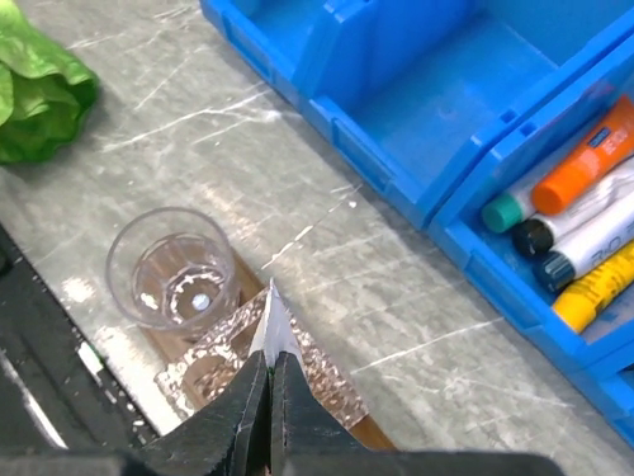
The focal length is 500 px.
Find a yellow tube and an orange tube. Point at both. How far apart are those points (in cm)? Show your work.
Yellow tube: at (592, 292), depth ≈ 38.4 cm
Orange tube: at (624, 130), depth ≈ 41.6 cm
Offset across the image ≈ 14.5 cm
Depth offset = 41.6 − 38.4 = 3.2 cm
Straight-line distance = √(offset across the image² + depth offset²) = √(14.5² + 3.2²) = 14.8 cm
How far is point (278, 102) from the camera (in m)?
0.483
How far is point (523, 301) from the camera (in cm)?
36.3
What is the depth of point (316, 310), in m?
0.426
